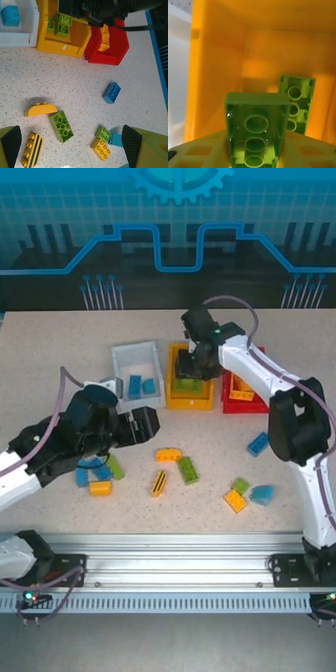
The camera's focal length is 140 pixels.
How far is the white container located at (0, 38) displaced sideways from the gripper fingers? Left 5.3in
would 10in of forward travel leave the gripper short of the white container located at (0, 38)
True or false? False
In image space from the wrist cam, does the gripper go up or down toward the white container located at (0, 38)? Up
